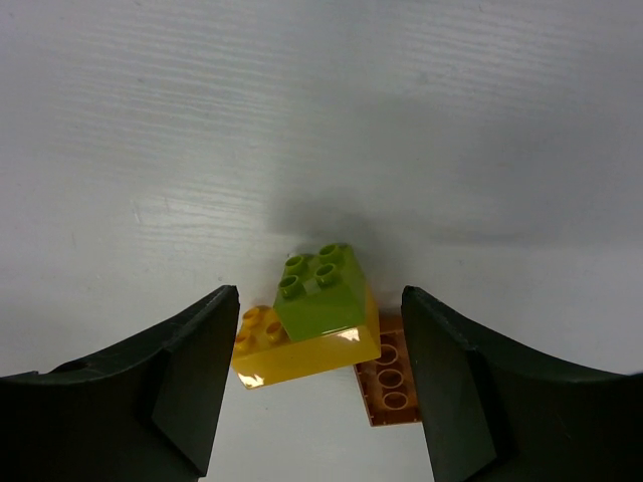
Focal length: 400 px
Does nudging the brown-orange brick near (389, 378) toward the left edge of the picture mean closing in on the yellow brick near (286, 353) sideways? Format: JSON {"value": "yes"}
If this shot were displayed mirrored, like a selfie preview, is the brown-orange brick near (389, 378) on the right or left of the yellow brick near (286, 353)? Format: JSON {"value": "left"}
